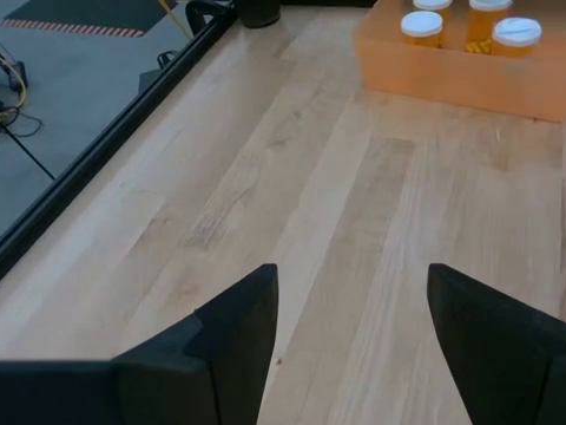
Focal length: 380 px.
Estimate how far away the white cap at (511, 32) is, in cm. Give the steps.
Actual size ≈ 4.7 cm
Edges: (493, 32), (541, 32)
Size in the image = 541 − 493 = 48 px
Depth = focal length × actual size ÷ size in the image = 380 × 4.7 ÷ 48 = 37.2 cm
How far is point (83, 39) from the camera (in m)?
2.54
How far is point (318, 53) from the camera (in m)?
0.53
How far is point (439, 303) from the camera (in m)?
0.10
